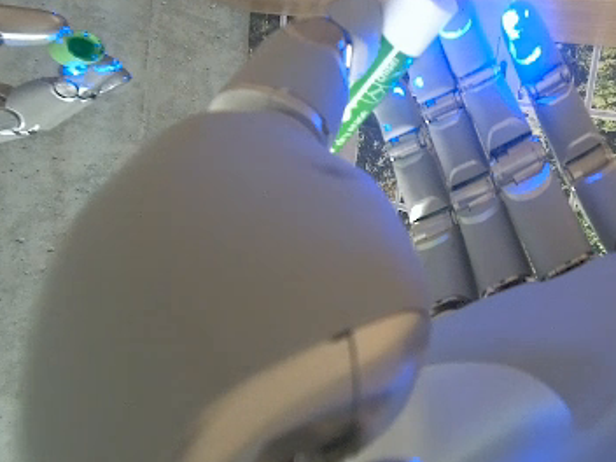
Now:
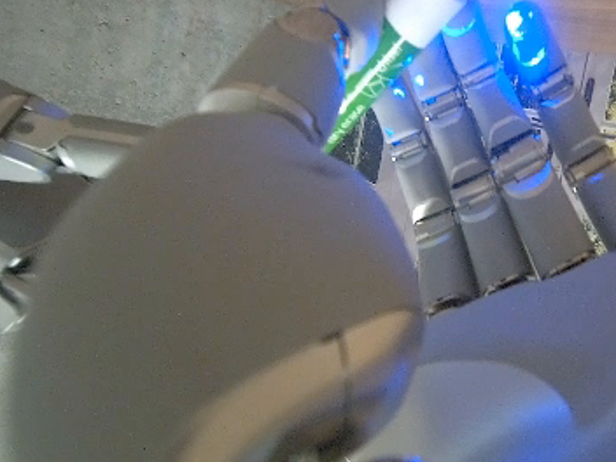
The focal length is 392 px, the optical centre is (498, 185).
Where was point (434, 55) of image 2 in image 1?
moved
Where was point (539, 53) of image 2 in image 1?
moved
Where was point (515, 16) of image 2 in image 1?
moved
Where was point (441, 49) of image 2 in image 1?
moved
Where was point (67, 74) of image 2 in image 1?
out of view
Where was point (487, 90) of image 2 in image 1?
moved
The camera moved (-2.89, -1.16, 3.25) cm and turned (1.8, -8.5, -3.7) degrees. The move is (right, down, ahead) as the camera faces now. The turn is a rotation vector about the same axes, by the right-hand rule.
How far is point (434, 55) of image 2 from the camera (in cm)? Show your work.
Match in image 1: it moved, so can't triangulate
Depth ≈ 12.3 cm
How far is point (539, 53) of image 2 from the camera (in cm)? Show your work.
Match in image 1: it moved, so can't triangulate
Depth ≈ 12.1 cm
